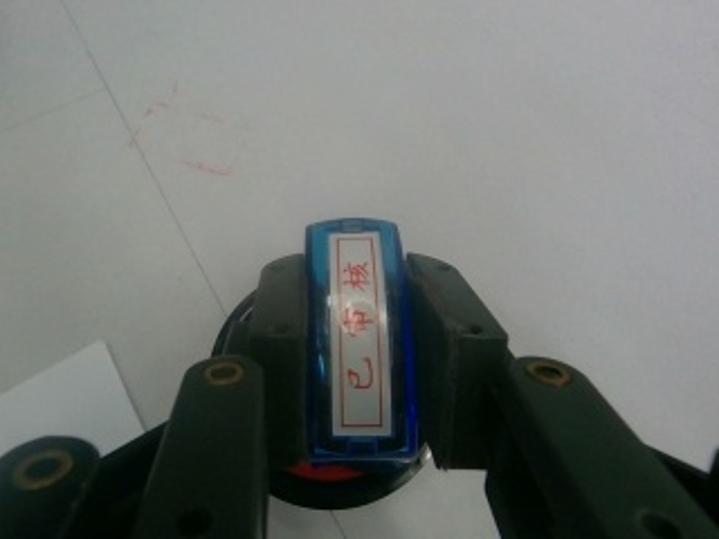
Question: Determine the additional camera distance of the blue stamp at column 360, row 337 over the spot at column 562, row 472. Reply in plain English.
Answer: The front-to-back separation from the spot at column 562, row 472 back to the blue stamp at column 360, row 337 is 3.0cm.

Question: How far back from the lens is the spot at column 201, row 99? Reply in plain English.
Answer: The distance from the camera to the spot at column 201, row 99 is 19.1cm.

Question: Which sits closer to the camera, the spot at column 515, row 378 or the spot at column 540, row 331, in this frame? Reply in plain English.
Answer: When the spot at column 515, row 378 and the spot at column 540, row 331 are compared by distance to the camera, the closer is the spot at column 515, row 378.

